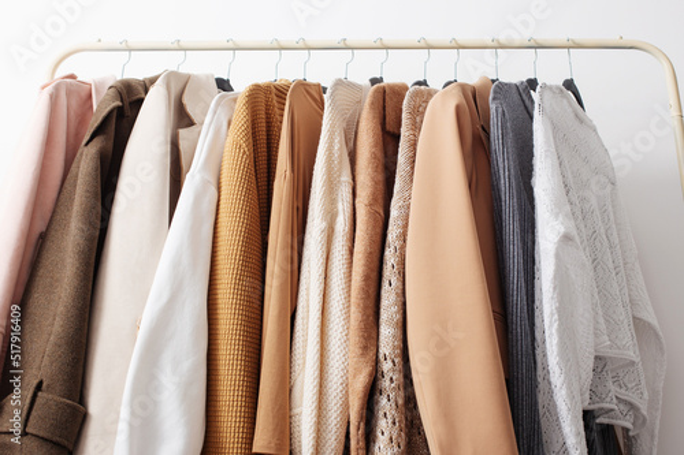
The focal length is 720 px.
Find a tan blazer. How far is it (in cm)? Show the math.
Location: (456, 280)
Edge pixels: (450, 86), (464, 452)
Apparent size = √((464 − 450)² + (452 − 86)²) = 366 px
Real size ≈ 50.2 cm
Distance = focal length × real size / apparent size = 720 × 50.2 / 366 = 98.8 cm
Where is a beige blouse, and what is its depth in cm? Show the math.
Location: (285, 261)
Edge pixels: (266, 452), (304, 81)
Apparent size = √((304 − 266)² + (452 − 81)²) = 373 px
Real size ≈ 55.2 cm
Distance = focal length × real size / apparent size = 720 × 55.2 / 373 = 106.6 cm
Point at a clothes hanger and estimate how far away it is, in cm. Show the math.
Location: (572, 84)
Edge pixels: (568, 38), (582, 108)
Apparent size = √((582 − 568)² + (108 − 38)²) = 71 px
Real size ≈ 13.1 cm
Distance = focal length × real size / apparent size = 720 × 13.1 / 71 = 132.8 cm
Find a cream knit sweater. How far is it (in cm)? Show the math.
Location: (590, 290)
Edge pixels: (560, 88), (628, 451)
Apparent size = √((628 − 560)² + (451 − 88)²) = 369 px
Real size ≈ 55.3 cm
Distance = focal length × real size / apparent size = 720 × 55.3 / 369 = 107.9 cm
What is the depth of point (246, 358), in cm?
100.9
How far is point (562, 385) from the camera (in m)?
0.953
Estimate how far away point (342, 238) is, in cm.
106.7
